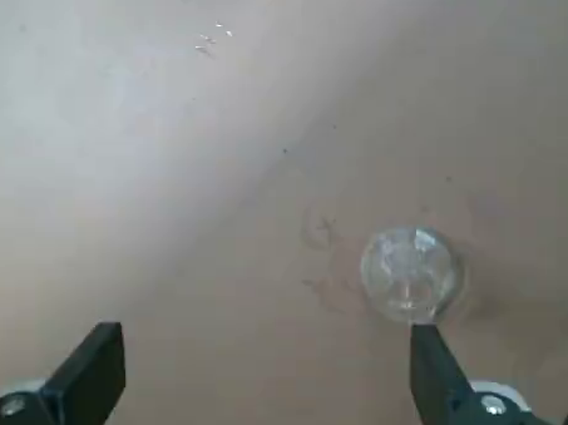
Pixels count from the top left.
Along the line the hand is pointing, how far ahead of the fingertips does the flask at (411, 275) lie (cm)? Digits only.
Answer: 30.0
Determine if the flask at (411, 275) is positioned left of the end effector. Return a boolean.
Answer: False
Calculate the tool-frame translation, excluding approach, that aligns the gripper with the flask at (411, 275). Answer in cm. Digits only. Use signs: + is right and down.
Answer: 11.7, 9.2
